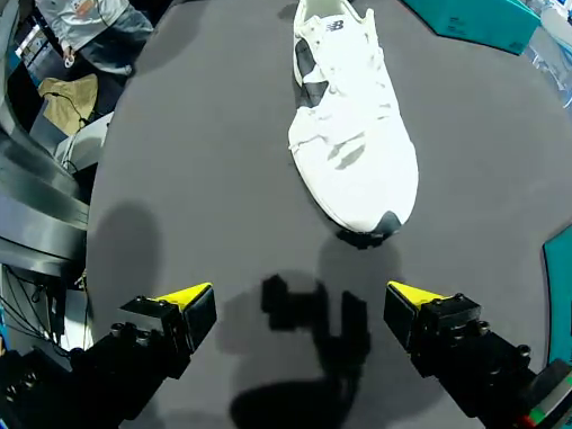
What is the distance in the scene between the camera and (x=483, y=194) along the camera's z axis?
0.20m

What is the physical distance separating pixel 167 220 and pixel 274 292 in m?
0.14

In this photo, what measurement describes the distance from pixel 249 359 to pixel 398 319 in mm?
161

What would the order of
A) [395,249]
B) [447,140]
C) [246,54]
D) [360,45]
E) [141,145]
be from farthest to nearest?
[246,54] → [141,145] → [447,140] → [395,249] → [360,45]

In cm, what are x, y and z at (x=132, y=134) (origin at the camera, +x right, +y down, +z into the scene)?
(-23.5, -11.6, 29.2)

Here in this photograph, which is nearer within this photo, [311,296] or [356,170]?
[356,170]

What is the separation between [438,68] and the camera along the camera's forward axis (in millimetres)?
262

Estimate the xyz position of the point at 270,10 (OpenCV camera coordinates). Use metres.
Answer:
(-0.039, -0.410, 0.352)

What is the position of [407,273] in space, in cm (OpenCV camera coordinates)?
(11.1, 5.6, 19.7)

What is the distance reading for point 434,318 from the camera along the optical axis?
6.2 centimetres

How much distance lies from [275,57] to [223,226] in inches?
10.01

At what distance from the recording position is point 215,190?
24.5cm

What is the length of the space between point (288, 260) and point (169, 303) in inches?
5.74

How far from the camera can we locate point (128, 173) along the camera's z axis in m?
0.27

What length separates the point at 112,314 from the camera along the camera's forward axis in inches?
8.60

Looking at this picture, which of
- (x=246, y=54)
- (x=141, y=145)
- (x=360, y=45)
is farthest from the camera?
(x=246, y=54)

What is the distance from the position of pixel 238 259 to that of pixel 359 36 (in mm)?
233

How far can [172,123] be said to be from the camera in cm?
28.4

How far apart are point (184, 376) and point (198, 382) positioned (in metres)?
0.02

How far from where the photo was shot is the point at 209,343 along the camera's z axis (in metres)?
0.20

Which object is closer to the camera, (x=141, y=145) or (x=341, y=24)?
(x=341, y=24)

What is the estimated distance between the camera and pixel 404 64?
269 mm

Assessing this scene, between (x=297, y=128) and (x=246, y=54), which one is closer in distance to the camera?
(x=297, y=128)
